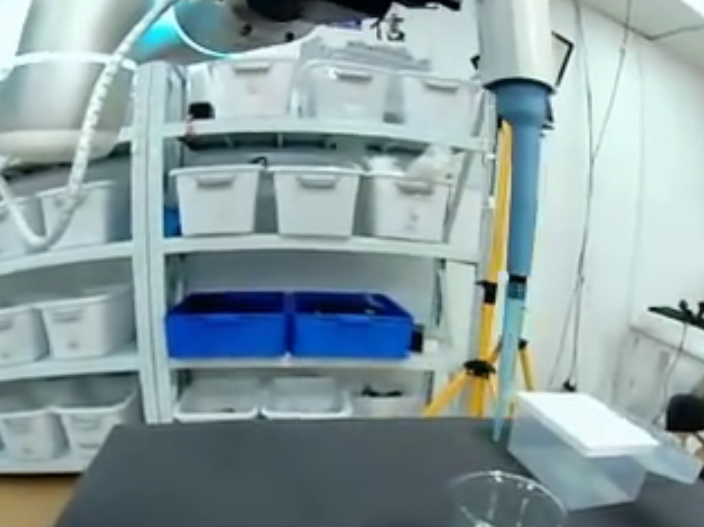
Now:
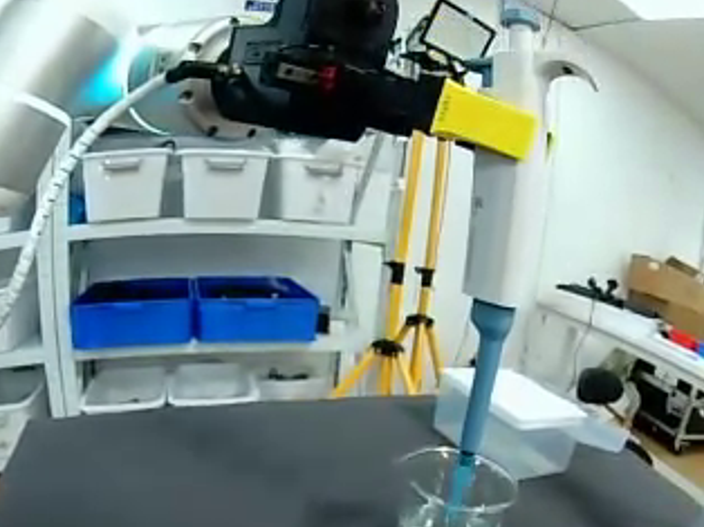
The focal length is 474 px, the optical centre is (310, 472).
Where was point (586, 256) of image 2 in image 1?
[677, 277]
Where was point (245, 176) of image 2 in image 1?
[337, 192]
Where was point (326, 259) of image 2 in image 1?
[420, 277]
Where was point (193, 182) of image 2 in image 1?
[286, 198]
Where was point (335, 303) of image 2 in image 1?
[429, 322]
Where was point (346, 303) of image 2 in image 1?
[440, 322]
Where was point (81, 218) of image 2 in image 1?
[176, 231]
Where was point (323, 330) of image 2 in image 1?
[417, 348]
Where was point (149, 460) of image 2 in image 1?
[224, 469]
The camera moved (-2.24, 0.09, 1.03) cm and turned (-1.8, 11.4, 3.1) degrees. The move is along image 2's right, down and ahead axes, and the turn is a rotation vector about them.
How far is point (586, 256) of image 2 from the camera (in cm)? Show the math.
Same point in image 1: (677, 277)
Lens distortion: too large to triangulate
Estimated depth ≈ 239.7 cm
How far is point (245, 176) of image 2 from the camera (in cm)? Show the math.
Same point in image 1: (337, 192)
Lens distortion: too large to triangulate
Estimated depth ≈ 125.1 cm
